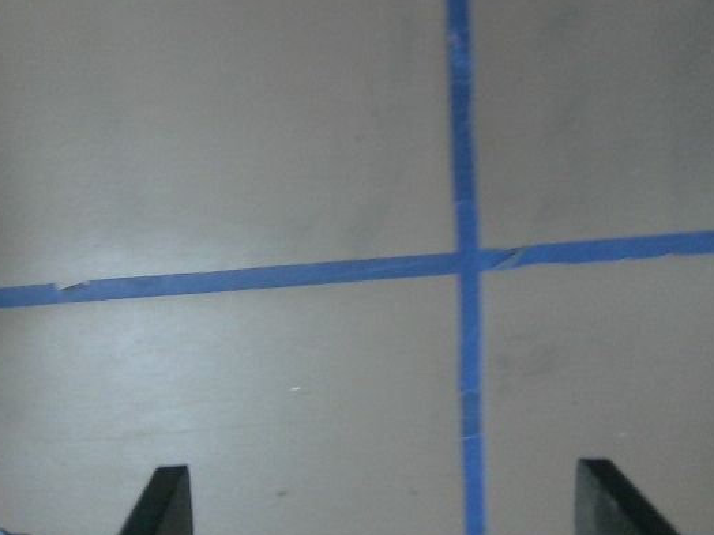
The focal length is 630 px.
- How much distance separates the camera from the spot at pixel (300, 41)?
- approx. 26.6 cm
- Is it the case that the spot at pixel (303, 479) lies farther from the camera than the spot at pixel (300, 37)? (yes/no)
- yes
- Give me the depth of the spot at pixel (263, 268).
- approx. 28.9 cm
